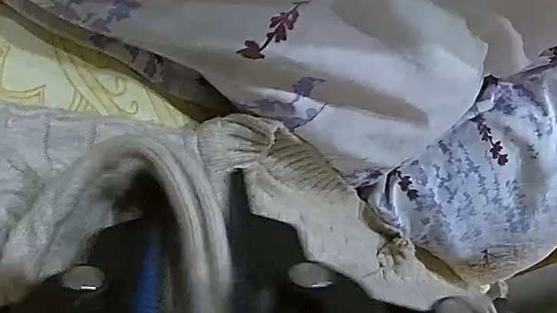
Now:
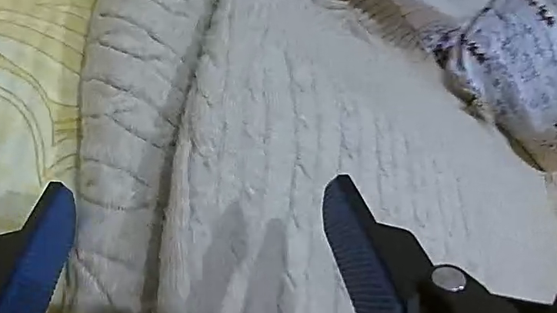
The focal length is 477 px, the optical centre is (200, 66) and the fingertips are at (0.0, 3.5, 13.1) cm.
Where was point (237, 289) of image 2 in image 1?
out of view
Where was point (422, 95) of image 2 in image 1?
[334, 232]
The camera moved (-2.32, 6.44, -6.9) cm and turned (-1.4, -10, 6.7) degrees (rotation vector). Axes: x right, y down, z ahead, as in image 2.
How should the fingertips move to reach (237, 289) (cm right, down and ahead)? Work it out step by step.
In image 1: out of view, so can't triangulate
Depth by eye ≈ 12.0 cm
Right of the camera ≈ 1.0 cm
Down from the camera ≈ 6.1 cm
Offset = (right, down, depth) - fingertips = (1.0, 6.1, 12.0) - (0.0, 3.5, 13.1) = (1.0, 2.6, -1.1) cm
Would closing now pinch that exact spot? no
